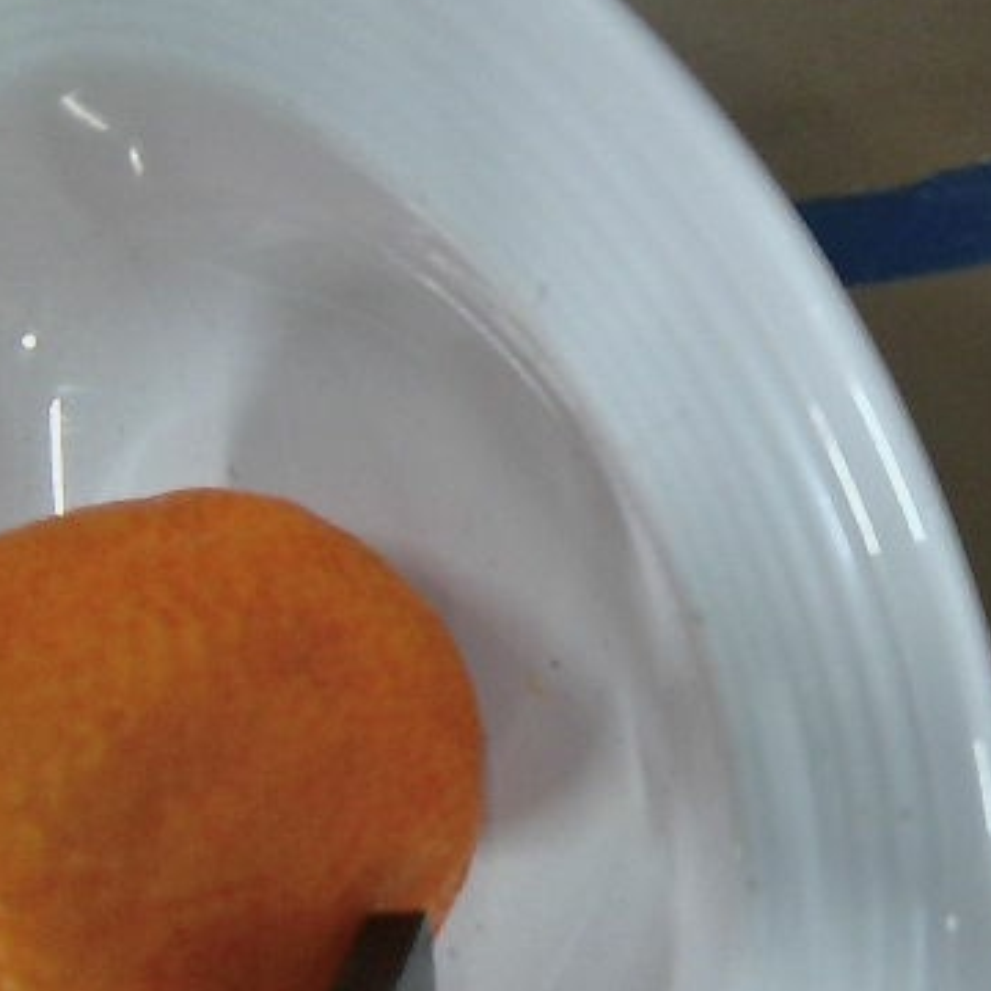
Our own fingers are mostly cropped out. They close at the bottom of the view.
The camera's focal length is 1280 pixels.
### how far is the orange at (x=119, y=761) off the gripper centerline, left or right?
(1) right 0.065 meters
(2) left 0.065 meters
(2) left 0.065 meters

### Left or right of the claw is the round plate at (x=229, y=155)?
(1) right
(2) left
(2) left

